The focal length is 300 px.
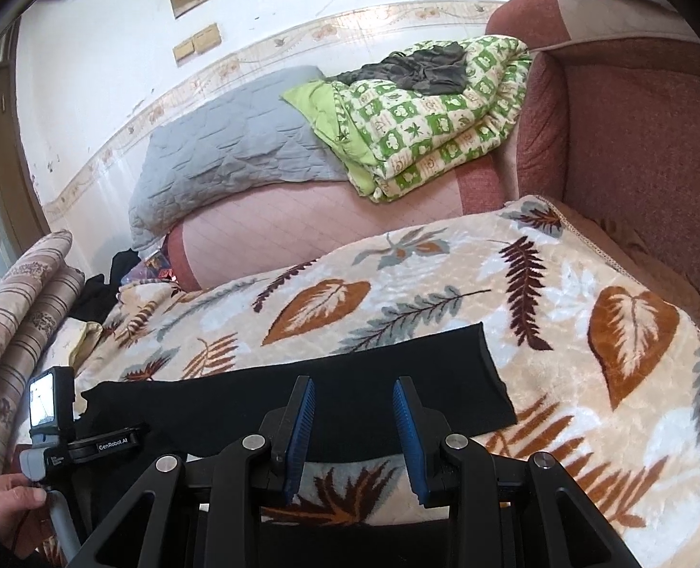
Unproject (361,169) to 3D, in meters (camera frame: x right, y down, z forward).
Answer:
(0.021, -0.210, 0.515)

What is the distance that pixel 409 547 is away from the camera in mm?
125

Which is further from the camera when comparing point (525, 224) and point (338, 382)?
point (525, 224)

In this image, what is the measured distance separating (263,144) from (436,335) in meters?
0.502

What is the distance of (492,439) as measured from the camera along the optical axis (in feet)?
0.561

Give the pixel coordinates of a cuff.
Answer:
(492, 373)

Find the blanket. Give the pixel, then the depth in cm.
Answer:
(538, 306), 28.1 cm

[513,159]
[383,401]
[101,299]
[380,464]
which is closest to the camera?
[380,464]

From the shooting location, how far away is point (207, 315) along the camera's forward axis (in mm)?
495

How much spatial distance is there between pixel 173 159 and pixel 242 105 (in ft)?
0.707

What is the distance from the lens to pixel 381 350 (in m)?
0.282

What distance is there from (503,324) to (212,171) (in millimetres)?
616

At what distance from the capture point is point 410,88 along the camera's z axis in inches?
17.53

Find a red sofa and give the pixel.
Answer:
[634, 139]

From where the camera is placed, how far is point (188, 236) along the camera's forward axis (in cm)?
64.6

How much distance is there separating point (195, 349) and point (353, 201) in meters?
0.395

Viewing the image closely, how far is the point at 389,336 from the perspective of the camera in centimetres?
31.1

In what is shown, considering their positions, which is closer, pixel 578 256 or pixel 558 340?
pixel 558 340

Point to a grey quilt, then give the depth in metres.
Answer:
(231, 153), 0.549 metres

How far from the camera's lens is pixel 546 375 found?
20.5 cm

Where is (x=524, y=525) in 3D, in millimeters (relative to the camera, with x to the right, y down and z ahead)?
(47, 62, 48)

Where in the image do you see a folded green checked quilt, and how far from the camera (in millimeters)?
(433,125), 434 millimeters
